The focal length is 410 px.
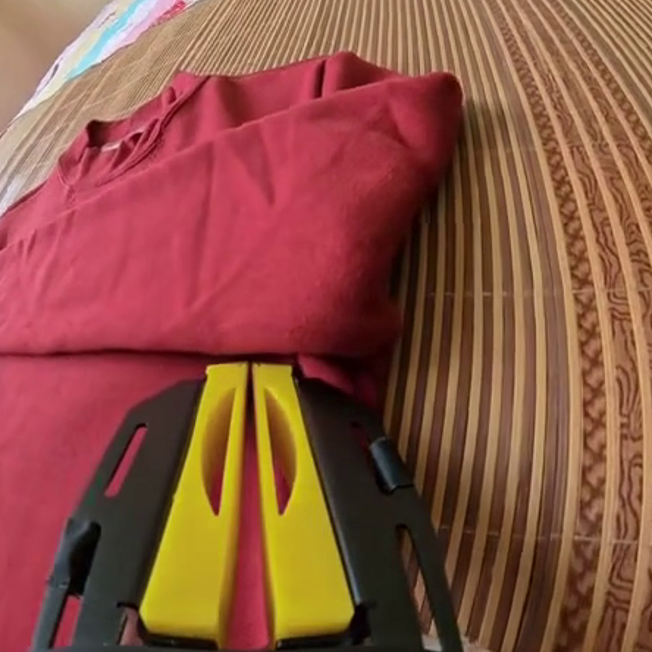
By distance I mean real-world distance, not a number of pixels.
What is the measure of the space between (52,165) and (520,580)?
668 mm

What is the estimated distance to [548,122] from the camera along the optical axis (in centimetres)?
21.3

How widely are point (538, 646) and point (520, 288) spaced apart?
136mm

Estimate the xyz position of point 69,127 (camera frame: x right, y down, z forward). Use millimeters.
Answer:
(-397, -342, 547)

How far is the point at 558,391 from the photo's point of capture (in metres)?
0.144

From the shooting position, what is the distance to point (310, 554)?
0.217ft

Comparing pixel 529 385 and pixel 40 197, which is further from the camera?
pixel 40 197

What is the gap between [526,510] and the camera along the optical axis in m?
0.127

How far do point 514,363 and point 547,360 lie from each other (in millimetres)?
13

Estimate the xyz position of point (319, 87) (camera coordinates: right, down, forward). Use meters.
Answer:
(0.002, -0.167, 0.268)

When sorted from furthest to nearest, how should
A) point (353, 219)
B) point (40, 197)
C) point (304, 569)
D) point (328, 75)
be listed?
point (40, 197) > point (328, 75) > point (353, 219) > point (304, 569)

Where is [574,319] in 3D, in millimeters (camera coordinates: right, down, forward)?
(102, -5, 156)

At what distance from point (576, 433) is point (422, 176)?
0.132 m

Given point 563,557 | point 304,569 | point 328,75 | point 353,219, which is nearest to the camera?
point 304,569

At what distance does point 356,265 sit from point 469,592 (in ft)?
0.416

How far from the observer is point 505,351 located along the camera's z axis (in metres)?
0.159

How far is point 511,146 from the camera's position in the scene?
21.3cm

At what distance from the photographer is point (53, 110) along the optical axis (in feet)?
2.227

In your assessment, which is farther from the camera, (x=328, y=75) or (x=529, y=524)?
(x=328, y=75)

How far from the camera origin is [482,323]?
16.9 cm

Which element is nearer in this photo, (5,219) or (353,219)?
(353,219)

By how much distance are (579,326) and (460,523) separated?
0.294 feet

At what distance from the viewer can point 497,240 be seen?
18.7 cm
